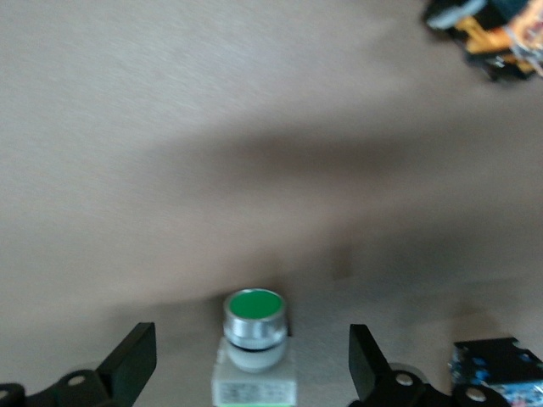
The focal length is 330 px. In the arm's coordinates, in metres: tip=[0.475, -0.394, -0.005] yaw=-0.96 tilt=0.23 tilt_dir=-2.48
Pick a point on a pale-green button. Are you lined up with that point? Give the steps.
Pale-green button: at (253, 342)
Spot straight below the gripper: (253, 331)
Offset right in the image: about 0.001 m
Offset up in the image: about 0.008 m (measured in the arm's xy plane; from this camera angle, the point appears below the landing spot)
Image right, in the arm's axes = (cos(yaw), sin(yaw)) = (cos(-0.96), sin(-0.96)) = (0.574, -0.819)
Image up, in the arm's axes = (-sin(yaw), cos(yaw)) = (0.819, 0.574)
Move = offset right * image right + offset up * image up = 0.001 * (0.574, -0.819) + 0.008 * (0.819, 0.574) = (0.007, 0.004) m
Target = tip + move = (0.475, -0.394) + (0.007, 0.004) = (0.482, -0.390) m
Length of the move = sqrt(0.007^2 + 0.004^2) = 0.008 m
Lined up (within 0.02 m)? 0.008 < 0.02, so yes
